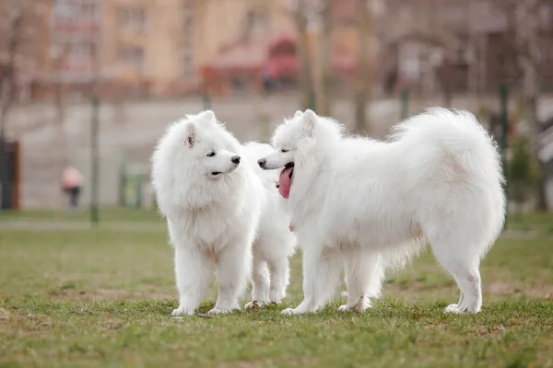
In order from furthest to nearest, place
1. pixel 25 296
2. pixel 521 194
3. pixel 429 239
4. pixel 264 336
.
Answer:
pixel 521 194, pixel 25 296, pixel 429 239, pixel 264 336

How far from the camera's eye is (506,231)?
20281 millimetres

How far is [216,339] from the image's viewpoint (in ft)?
19.9

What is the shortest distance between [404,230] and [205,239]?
1740mm

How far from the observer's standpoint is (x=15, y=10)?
3409 centimetres

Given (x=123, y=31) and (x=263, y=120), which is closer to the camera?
(x=263, y=120)

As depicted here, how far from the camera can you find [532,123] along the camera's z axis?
29594 mm

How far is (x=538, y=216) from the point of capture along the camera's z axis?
26.0 m

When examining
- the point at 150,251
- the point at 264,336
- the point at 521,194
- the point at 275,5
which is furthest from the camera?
the point at 275,5

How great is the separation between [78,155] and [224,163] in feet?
105

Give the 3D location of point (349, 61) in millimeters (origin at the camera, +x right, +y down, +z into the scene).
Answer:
(4321, -7256, 53719)

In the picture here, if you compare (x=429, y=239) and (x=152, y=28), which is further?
(x=152, y=28)

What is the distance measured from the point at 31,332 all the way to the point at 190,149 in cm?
229

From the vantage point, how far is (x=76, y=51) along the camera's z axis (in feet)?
190

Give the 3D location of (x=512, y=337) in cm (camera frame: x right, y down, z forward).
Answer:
(164, 107, 634)

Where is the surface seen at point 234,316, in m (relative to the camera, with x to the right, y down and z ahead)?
(-0.35, 1.10, 7.55)

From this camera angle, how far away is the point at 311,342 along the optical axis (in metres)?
6.00

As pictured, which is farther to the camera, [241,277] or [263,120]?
[263,120]

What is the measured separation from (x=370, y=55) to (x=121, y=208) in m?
10.3

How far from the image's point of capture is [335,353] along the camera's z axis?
5691 mm

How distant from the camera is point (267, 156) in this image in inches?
316

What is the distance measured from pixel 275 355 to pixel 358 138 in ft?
10.3

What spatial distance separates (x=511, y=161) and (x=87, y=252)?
505 inches
